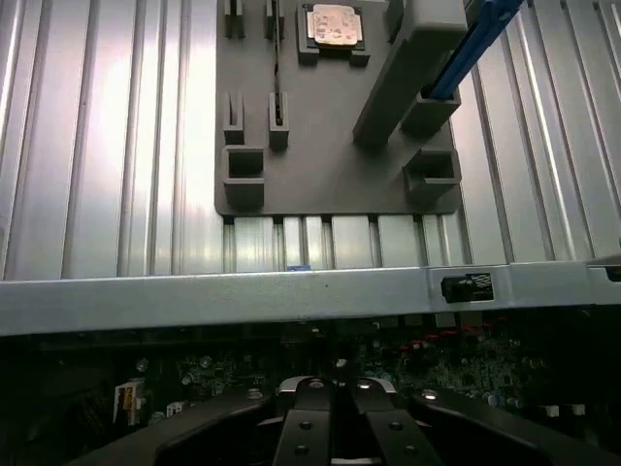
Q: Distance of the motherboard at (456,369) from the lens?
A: I'd say 10.9 in.
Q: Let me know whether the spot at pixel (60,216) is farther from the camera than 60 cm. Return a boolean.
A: False
